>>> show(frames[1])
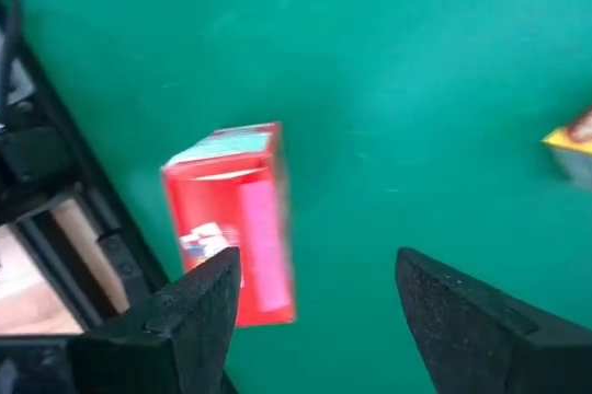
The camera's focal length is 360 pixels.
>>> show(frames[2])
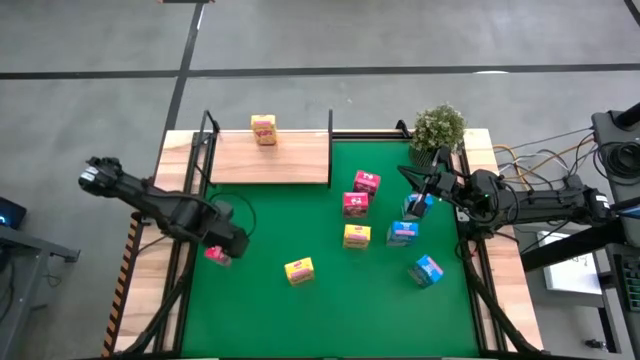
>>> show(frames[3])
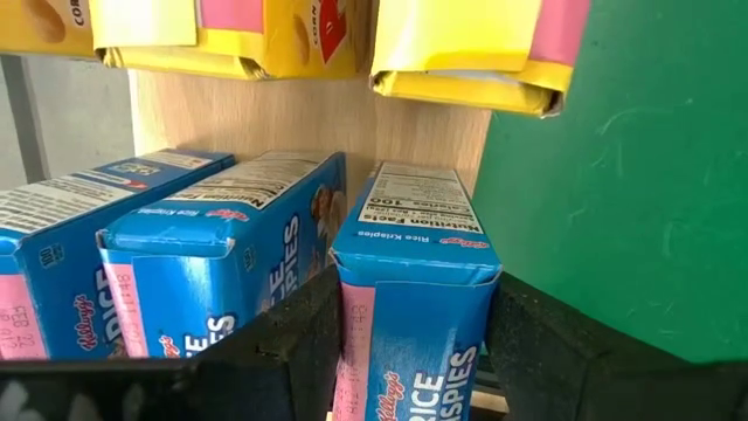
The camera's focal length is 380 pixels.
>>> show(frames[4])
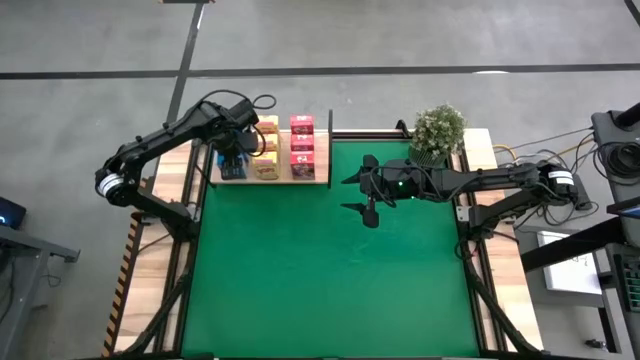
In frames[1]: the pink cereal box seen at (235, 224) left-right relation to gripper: left
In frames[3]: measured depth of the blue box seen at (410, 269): 88 mm
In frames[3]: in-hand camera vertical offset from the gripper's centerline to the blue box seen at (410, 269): 13 mm up
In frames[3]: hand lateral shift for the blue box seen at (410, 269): 2 mm to the left
